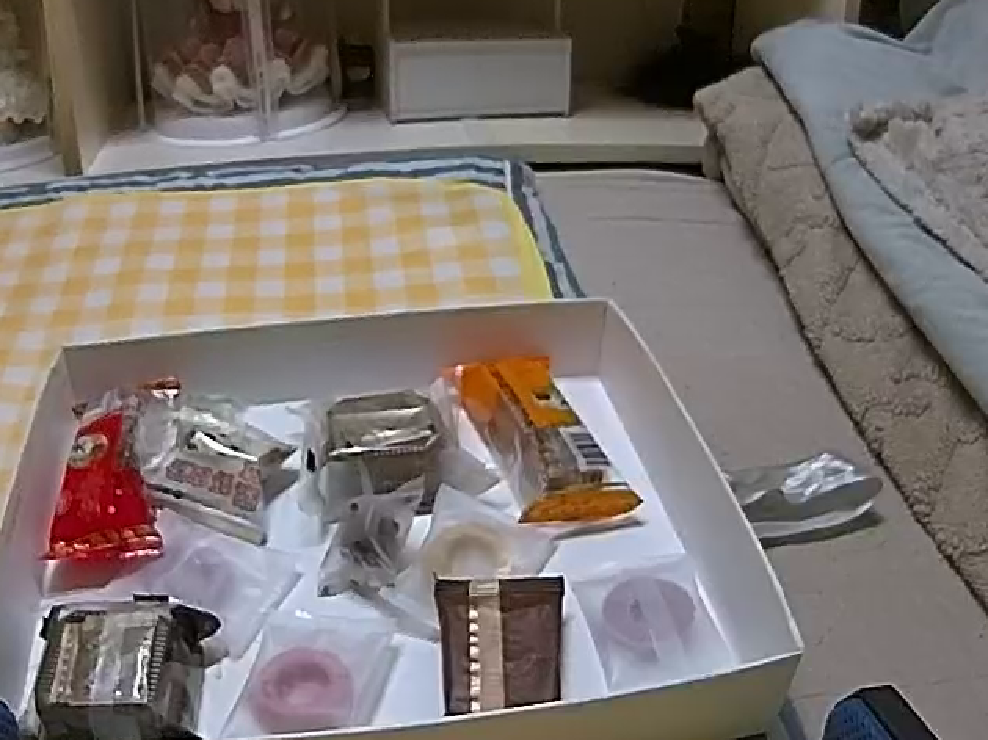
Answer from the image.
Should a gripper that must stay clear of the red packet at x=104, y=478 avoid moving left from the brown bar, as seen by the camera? Yes
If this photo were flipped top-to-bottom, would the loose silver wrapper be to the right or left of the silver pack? Right
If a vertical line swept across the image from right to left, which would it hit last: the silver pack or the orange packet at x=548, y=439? The silver pack
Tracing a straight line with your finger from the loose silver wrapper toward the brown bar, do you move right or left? Left
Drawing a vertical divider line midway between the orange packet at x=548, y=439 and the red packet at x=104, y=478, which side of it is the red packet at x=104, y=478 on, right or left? Left
